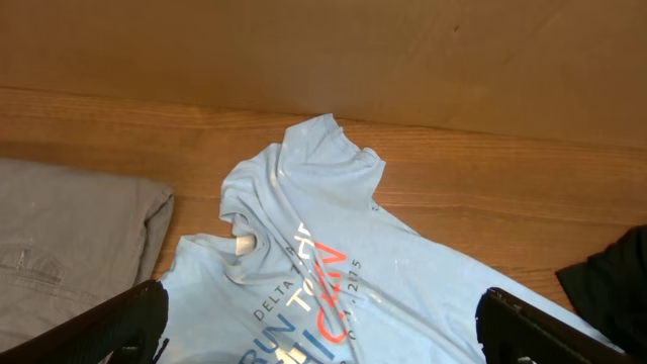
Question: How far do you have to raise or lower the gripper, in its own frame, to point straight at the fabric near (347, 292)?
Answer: down 29.3 centimeters

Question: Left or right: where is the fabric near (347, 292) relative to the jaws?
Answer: right

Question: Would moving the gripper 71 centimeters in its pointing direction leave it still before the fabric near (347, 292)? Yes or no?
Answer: no

